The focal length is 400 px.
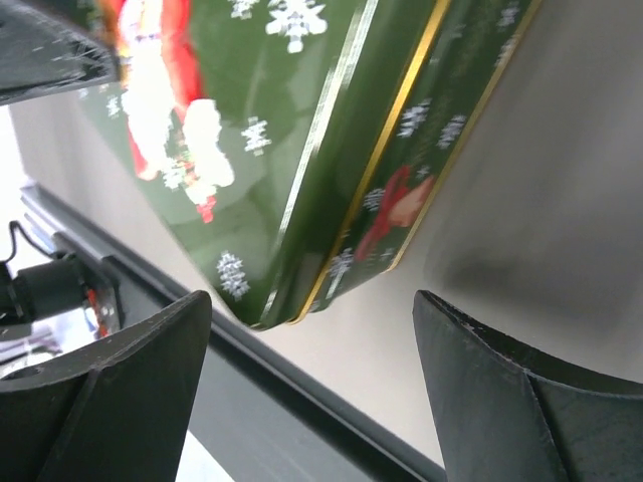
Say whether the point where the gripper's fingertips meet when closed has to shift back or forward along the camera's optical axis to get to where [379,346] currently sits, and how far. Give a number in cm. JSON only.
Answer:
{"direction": "forward", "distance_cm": 3.3}

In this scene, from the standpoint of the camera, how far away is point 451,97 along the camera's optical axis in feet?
0.338

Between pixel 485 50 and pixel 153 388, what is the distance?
12.0 cm

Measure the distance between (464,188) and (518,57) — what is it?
0.042m

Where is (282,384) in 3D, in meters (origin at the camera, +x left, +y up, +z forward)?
(0.025, -0.089, 0.251)

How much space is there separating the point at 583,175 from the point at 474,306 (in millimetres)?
57

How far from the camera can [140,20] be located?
0.129 m

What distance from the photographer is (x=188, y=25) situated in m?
0.111

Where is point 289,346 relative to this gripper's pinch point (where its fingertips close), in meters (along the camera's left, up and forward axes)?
(0.015, -0.040, 0.084)

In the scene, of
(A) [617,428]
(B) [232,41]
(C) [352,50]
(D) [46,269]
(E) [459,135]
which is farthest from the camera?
(D) [46,269]

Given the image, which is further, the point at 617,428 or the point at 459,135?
the point at 459,135

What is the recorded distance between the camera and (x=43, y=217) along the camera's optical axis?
55.9 centimetres

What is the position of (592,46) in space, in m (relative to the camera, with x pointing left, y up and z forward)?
(-0.070, 0.051, 0.101)

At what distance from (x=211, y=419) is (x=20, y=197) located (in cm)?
57.9

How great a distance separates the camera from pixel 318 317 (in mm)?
207

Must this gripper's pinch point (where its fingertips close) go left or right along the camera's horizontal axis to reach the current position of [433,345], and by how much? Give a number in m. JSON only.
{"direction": "right", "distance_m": 0.039}

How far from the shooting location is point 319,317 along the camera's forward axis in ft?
0.676

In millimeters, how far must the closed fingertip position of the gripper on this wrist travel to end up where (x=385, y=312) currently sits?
42

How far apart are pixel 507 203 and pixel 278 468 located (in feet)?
0.783

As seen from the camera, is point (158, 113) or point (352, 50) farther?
point (158, 113)

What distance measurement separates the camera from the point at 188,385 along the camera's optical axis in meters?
0.121

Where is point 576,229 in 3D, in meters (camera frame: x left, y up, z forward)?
(-0.075, 0.004, 0.115)

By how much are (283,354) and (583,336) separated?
6.41 inches

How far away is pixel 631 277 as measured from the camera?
0.108 metres

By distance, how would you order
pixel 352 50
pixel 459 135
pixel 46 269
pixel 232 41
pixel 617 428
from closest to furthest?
pixel 617 428, pixel 352 50, pixel 232 41, pixel 459 135, pixel 46 269

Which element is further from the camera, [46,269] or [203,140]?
[46,269]

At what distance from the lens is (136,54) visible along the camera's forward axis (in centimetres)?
13.6
